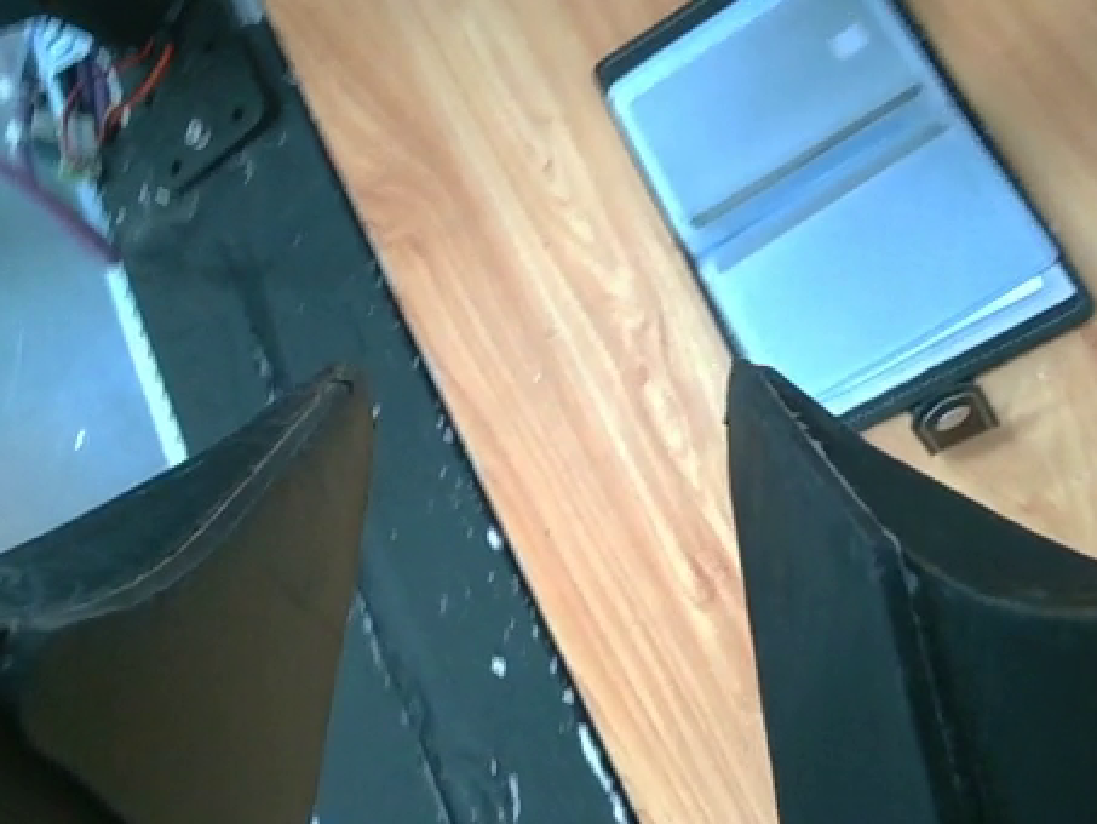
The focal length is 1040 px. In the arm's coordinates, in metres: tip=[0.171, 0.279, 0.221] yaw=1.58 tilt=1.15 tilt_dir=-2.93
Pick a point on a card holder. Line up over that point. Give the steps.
Card holder: at (839, 182)
Where the gripper would land: (807, 447)
Error right in the picture ≈ 0.018 m
Error up in the picture ≈ 0.083 m
Picture right, in the arm's axes = (cos(yaw), sin(yaw)) = (cos(1.58), sin(1.58)) = (-0.009, 1.000)
Picture up, in the arm's axes = (-sin(yaw), cos(yaw)) = (-1.000, -0.009)
Move = error right × picture right + error up × picture up = 0.018 × (-0.009, 1.000) + 0.083 × (-1.000, -0.009) = (-0.083, 0.017) m
Target = tip + move = (0.171, 0.279) + (-0.083, 0.017) = (0.088, 0.296) m
Length of the move = √((-0.083)² + 0.017²) = 0.085 m
Lined up to begin with (within 0.02 m)? 0.085 ≥ 0.02, so no
